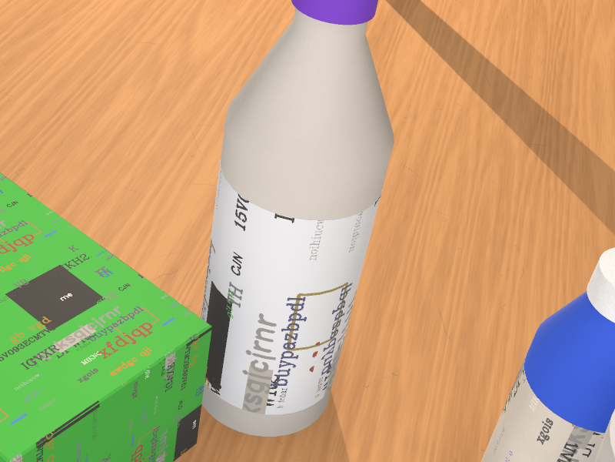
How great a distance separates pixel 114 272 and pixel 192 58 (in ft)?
1.088

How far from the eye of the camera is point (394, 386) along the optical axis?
462mm

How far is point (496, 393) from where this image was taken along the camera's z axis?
0.469 m

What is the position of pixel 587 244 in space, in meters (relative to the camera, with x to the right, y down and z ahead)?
(0.172, 0.008, 0.581)

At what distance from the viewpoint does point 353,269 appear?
38.0 cm

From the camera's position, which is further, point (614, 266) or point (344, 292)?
point (344, 292)

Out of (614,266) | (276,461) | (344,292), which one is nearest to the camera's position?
(614,266)

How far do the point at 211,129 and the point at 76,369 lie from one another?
0.297m

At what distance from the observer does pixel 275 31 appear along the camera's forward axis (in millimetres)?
739

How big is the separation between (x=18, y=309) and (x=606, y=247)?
0.368m

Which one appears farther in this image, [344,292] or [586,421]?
[344,292]

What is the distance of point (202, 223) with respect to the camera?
0.537 meters

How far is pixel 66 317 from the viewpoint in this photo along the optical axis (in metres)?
0.361

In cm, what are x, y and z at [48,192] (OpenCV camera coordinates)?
(-14.7, -2.2, 53.7)

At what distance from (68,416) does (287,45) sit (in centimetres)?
14.9

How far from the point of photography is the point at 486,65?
0.750m

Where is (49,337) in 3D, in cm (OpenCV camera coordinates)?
(-9.6, 4.0, 35.2)

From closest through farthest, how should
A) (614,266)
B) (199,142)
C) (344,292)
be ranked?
1. (614,266)
2. (344,292)
3. (199,142)

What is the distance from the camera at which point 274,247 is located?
0.359m

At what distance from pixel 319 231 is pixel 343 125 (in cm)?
4.2

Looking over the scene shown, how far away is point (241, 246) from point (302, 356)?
0.060 metres

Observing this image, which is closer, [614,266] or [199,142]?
[614,266]

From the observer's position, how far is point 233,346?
397mm
